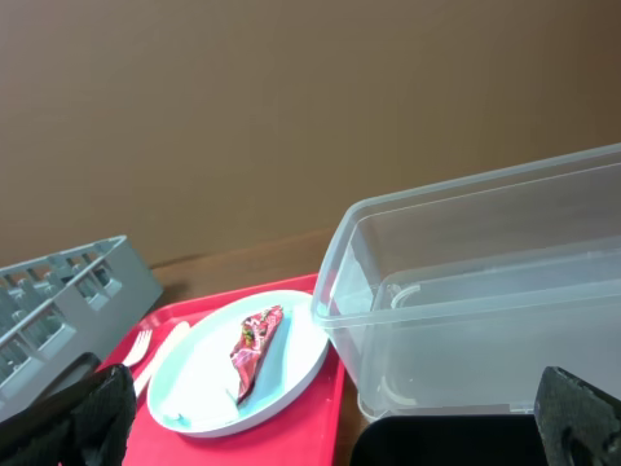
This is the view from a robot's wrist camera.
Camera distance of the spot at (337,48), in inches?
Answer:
~20.6 in
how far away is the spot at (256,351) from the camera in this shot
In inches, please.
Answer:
~16.1 in
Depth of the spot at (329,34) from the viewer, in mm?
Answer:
~518 mm
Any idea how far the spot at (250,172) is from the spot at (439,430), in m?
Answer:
~0.476 m
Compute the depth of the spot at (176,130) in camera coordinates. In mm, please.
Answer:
~625 mm
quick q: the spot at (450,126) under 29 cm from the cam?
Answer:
No
